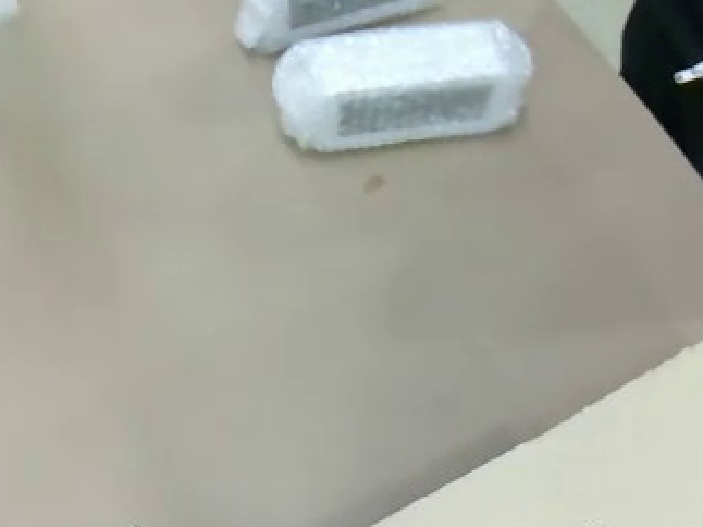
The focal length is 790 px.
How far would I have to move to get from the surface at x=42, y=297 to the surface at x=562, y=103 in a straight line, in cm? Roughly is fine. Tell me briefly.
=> Measured in 3D, the distance from the surface at x=42, y=297 to the surface at x=562, y=103 is 42 cm.
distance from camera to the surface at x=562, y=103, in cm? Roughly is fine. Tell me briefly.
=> Seen from the camera, the surface at x=562, y=103 lies at a depth of 61 cm.
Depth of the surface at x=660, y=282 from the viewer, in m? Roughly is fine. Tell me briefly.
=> The range from the camera to the surface at x=660, y=282 is 0.54 m.
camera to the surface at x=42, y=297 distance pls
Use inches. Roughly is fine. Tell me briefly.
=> The distance between the lens and the surface at x=42, y=297 is 20 in.
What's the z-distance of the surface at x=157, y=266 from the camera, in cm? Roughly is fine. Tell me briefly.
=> The surface at x=157, y=266 has a depth from the camera of 52 cm.
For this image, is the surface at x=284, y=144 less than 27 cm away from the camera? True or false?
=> false
